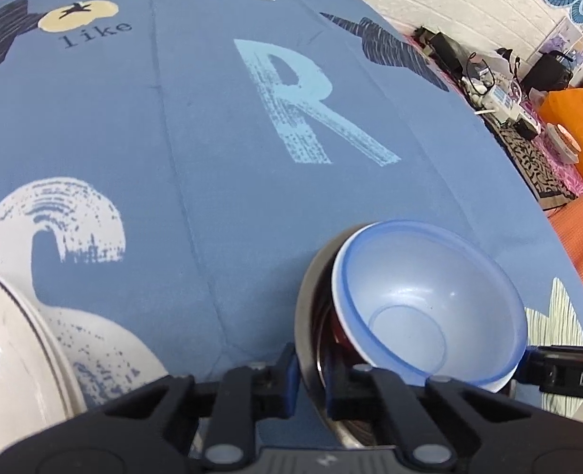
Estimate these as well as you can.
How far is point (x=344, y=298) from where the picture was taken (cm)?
14.2cm.

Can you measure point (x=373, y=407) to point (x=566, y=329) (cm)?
34.3cm.

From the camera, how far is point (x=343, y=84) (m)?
0.375m.

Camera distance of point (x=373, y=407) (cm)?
8.7cm.

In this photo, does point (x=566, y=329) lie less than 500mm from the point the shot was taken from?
Yes.

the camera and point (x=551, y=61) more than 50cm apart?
Yes.

